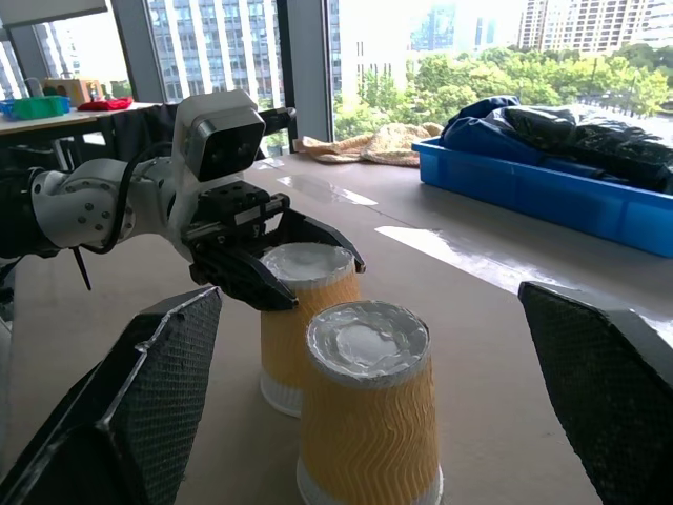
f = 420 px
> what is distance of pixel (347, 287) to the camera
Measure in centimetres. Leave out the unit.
23.3
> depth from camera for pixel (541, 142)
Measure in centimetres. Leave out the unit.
47.1
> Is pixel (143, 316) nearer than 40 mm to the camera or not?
No
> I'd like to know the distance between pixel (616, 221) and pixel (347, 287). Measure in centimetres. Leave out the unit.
31.1
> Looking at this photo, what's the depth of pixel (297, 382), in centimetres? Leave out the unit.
23.6
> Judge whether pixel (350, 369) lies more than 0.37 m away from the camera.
No
